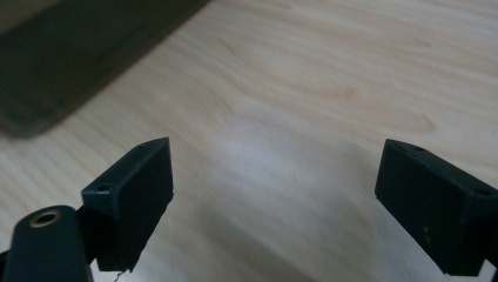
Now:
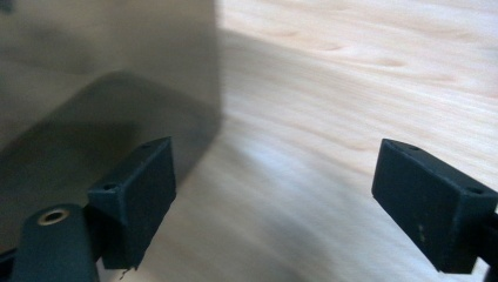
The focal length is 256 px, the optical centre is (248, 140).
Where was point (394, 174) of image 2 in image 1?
on the gripper
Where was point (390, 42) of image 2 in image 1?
out of view
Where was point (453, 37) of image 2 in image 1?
out of view
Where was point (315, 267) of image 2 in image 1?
out of view
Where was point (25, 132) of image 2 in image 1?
out of view
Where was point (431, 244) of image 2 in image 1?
on the gripper
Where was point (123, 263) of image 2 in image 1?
on the gripper
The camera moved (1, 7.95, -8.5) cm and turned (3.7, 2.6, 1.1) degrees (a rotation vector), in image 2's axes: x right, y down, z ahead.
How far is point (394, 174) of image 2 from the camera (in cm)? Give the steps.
Match in image 1: it moves with the camera, so can't triangulate
Depth ≈ 8.7 cm
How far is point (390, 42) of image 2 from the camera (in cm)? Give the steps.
Match in image 1: out of view, so can't triangulate
Depth ≈ 21.8 cm
